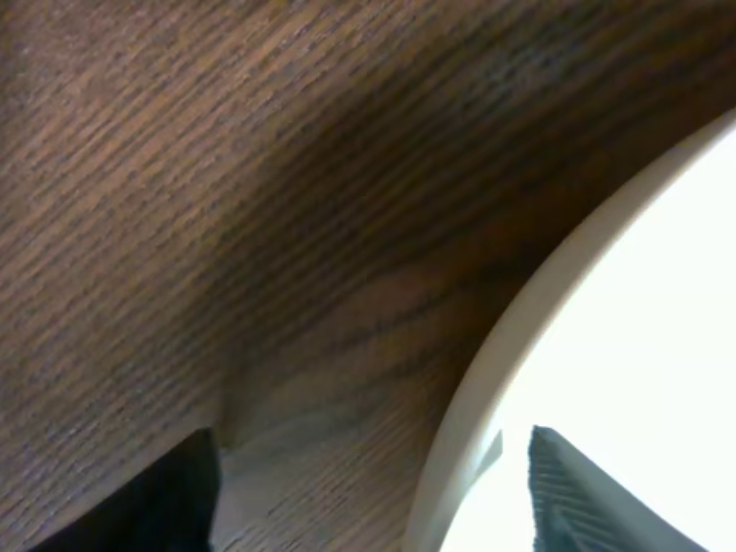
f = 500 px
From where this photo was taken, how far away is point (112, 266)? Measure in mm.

Approximately 95 mm.

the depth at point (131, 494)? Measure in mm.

70 mm, roughly.

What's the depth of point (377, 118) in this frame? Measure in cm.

The depth is 9.6 cm.

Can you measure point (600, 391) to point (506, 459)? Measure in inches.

0.9 in or so.

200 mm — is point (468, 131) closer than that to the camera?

yes

